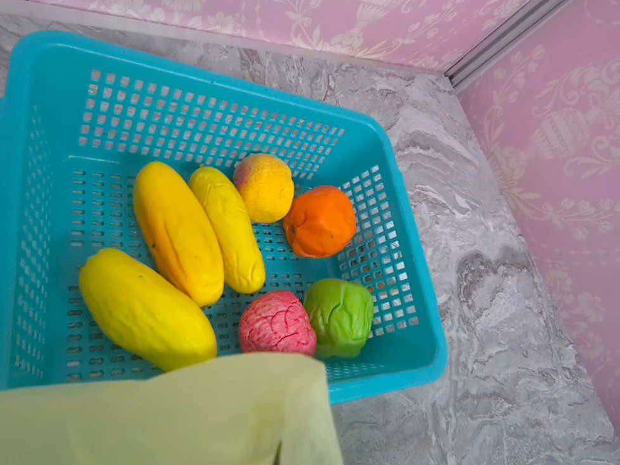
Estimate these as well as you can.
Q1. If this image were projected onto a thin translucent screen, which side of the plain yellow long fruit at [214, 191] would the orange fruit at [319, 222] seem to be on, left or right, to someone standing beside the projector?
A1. Right.

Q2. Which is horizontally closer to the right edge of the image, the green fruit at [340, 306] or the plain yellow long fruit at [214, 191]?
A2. The green fruit.

